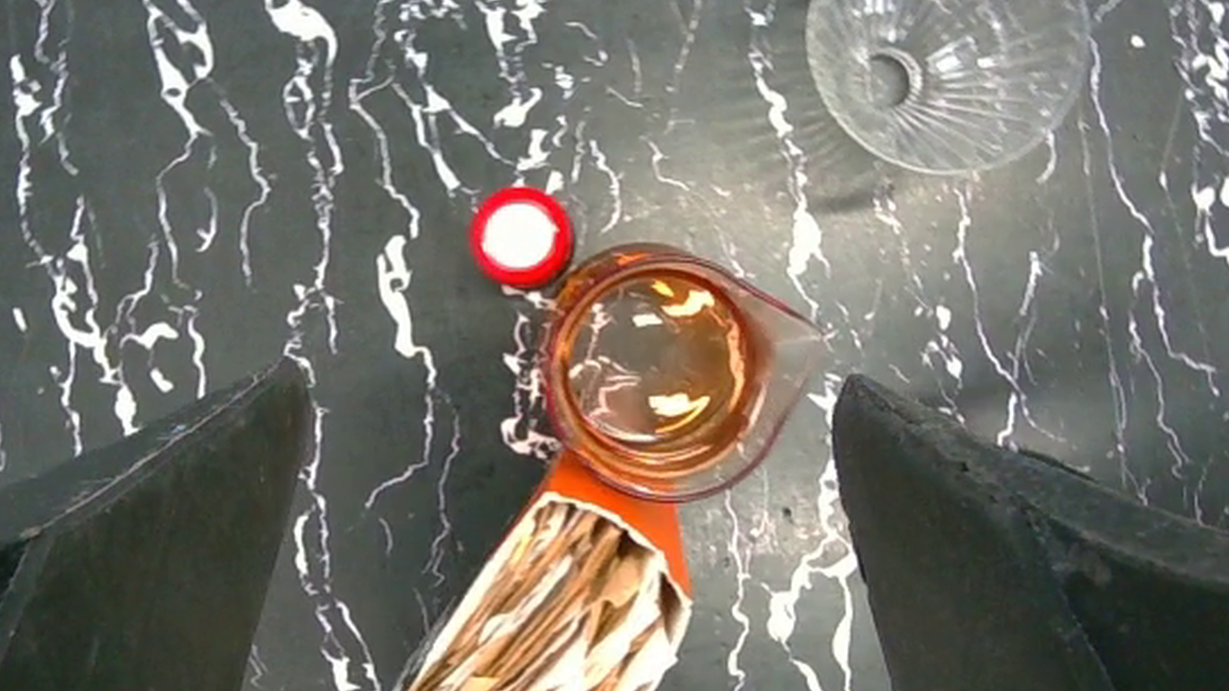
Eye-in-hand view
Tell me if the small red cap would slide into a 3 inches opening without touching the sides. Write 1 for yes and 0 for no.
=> 1
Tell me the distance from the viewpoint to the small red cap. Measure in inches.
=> 12.3 inches
